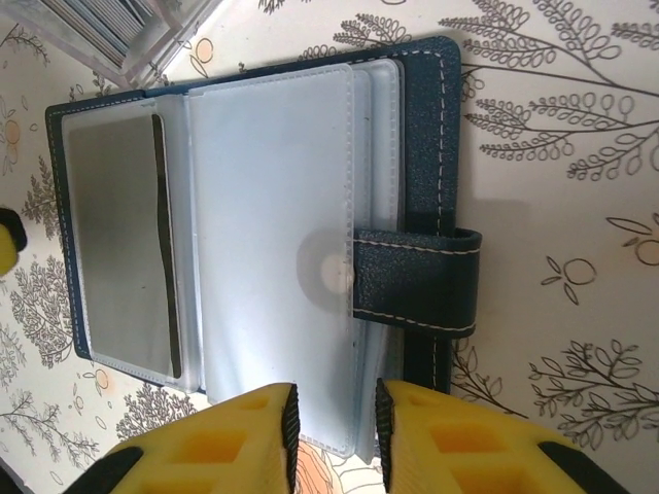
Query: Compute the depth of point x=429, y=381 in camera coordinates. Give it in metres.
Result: Roughly 0.096 metres.
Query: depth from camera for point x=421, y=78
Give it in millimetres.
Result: Its depth is about 87 millimetres.
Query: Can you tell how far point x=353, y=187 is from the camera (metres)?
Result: About 0.092 metres from the camera.
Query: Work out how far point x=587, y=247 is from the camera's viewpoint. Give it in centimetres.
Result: Roughly 8.2 centimetres from the viewpoint.
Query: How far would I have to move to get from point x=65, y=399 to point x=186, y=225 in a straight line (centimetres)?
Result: About 13.7 centimetres, straight-line.
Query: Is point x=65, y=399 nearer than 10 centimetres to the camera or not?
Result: No
